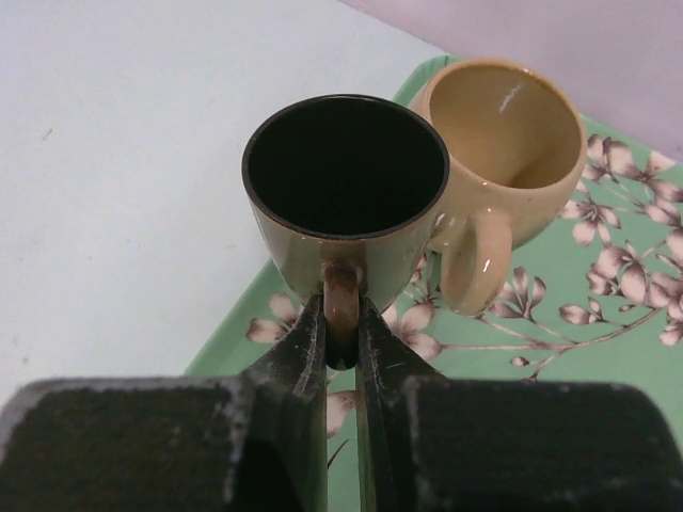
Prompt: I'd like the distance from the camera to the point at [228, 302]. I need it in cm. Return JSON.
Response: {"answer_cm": 24.6}

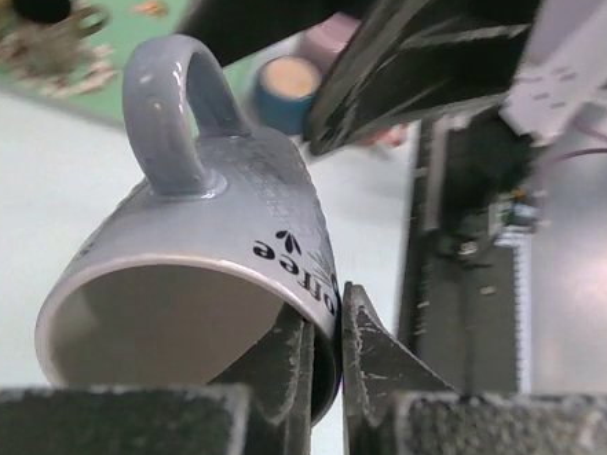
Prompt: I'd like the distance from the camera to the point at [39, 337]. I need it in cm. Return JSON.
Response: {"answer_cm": 12.3}

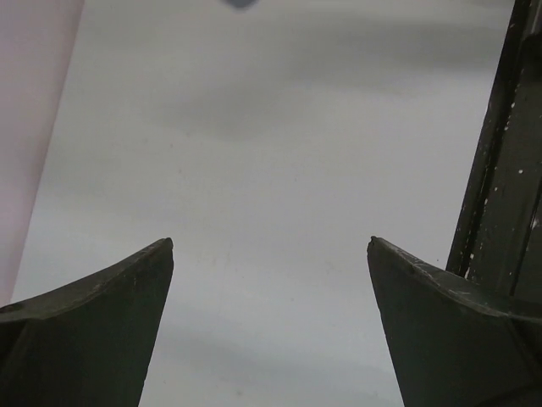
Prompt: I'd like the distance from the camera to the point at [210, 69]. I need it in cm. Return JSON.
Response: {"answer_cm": 54.0}

